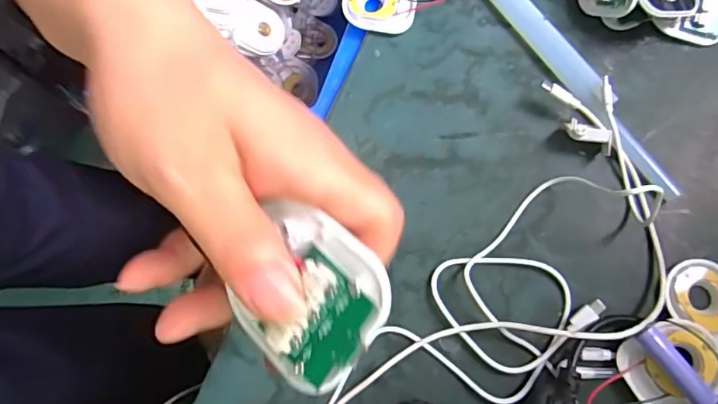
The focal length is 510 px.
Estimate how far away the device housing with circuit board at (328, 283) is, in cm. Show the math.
Edges: (262, 205), (391, 307)
Physical size ~ 5.2 cm
Size in the image = sqrt((391 - 262)**2 + (307 - 205)**2) = 164 px
Distance from the camera = focal length * physical size / size in the image = 510 * 5.2 / 164 = 16.2 cm
